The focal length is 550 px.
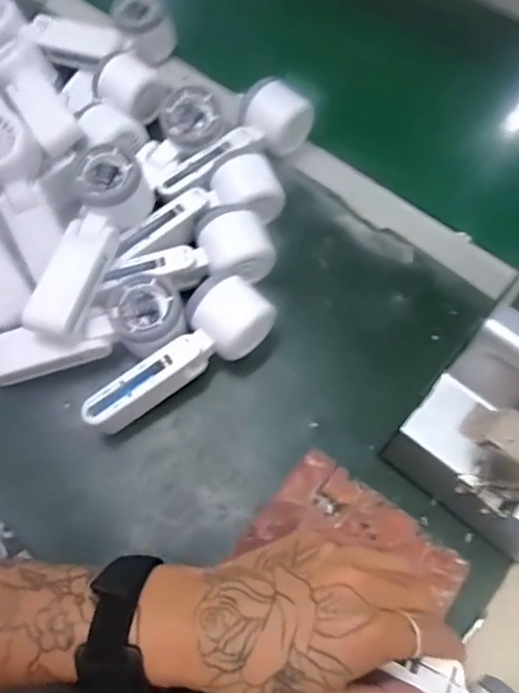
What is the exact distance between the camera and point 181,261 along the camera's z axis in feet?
1.50

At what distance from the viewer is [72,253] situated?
0.44 m

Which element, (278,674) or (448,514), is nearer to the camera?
(278,674)

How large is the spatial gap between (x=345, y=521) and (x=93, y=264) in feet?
0.90

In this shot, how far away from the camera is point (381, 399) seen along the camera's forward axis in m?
0.45

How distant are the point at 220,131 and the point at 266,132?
0.04 m

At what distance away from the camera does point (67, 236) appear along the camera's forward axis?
17.50 inches

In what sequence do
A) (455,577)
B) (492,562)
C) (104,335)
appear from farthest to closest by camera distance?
(104,335) → (492,562) → (455,577)

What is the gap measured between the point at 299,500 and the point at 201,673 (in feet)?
0.44

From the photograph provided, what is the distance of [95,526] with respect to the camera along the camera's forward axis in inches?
16.37

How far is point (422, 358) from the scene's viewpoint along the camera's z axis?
464 millimetres

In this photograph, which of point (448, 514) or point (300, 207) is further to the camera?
point (300, 207)

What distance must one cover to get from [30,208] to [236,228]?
0.18 metres

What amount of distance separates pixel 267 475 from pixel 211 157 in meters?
0.29

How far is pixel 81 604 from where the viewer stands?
0.29 meters

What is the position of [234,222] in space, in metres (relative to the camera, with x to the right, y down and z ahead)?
(-0.021, -0.106, 0.466)

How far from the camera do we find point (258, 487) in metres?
0.42

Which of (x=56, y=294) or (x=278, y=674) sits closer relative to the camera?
(x=278, y=674)

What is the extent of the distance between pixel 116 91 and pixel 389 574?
49.2 centimetres

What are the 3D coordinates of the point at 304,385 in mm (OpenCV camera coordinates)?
(38, 33, 463)

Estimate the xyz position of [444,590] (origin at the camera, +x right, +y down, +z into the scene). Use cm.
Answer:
(11.9, 15.6, 35.6)

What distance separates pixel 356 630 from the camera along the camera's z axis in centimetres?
26.6

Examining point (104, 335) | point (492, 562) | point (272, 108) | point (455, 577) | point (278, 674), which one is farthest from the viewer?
point (272, 108)
